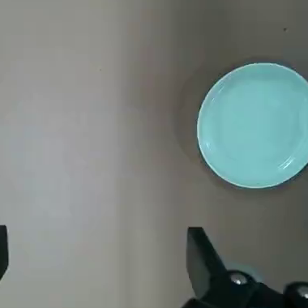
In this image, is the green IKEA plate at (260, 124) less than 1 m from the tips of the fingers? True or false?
True
